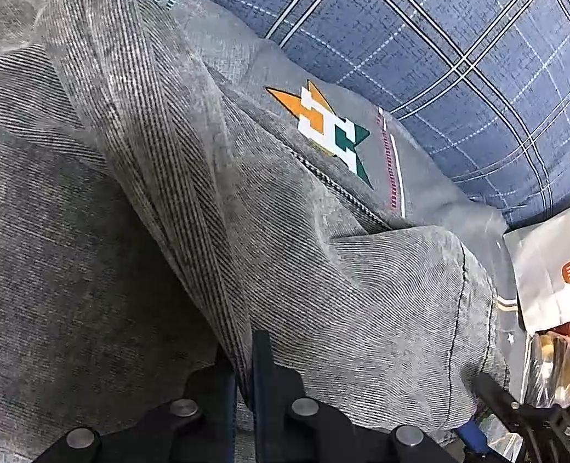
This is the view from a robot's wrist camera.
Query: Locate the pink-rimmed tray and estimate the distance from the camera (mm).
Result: Pink-rimmed tray not visible.
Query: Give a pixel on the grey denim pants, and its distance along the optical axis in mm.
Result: (3,181), 96 mm
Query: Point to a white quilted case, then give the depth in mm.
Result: Not in frame.
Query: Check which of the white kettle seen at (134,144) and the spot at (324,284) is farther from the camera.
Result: Not found.
